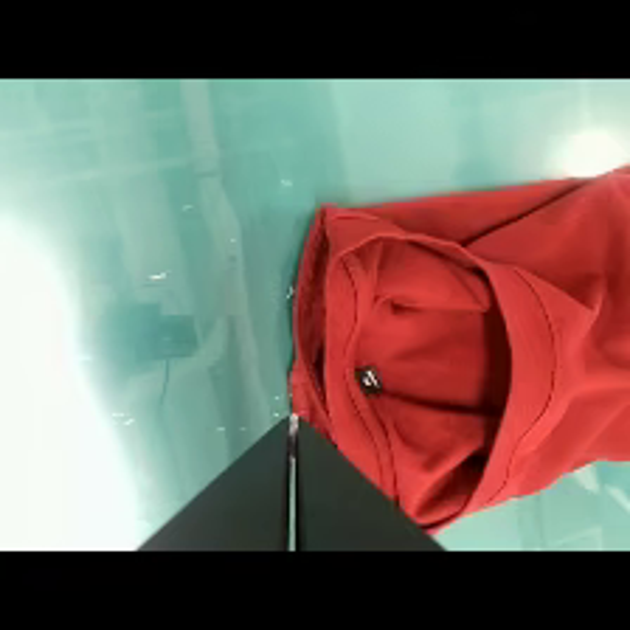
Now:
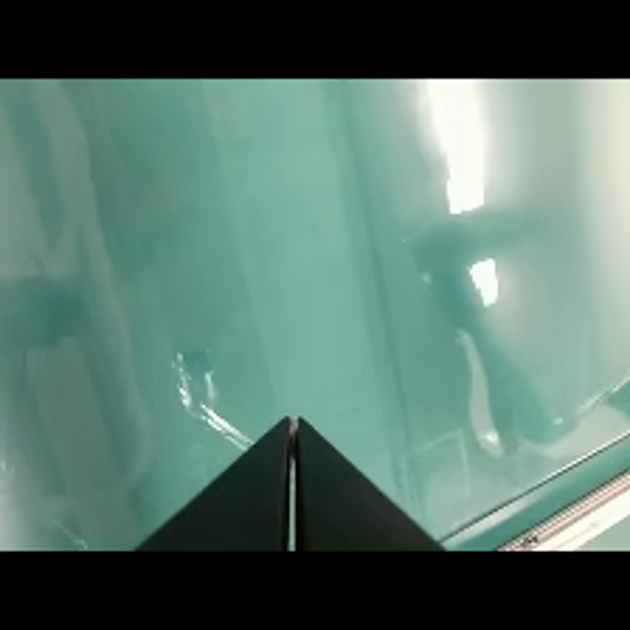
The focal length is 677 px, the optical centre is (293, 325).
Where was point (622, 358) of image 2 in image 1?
out of view
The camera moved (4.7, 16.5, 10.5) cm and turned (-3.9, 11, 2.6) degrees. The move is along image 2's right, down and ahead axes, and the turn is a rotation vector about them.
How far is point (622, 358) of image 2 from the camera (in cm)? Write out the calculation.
In image 1: out of view, so can't triangulate
Estimated depth: about 50.2 cm
